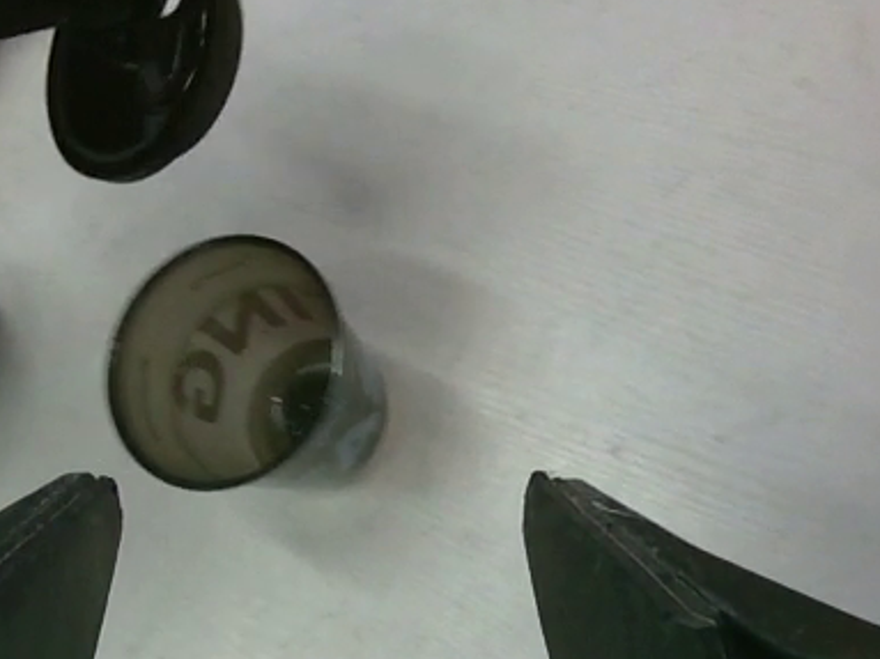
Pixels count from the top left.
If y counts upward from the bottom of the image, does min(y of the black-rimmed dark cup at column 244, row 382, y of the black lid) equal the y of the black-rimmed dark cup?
yes

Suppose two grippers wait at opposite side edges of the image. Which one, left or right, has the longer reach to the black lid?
right

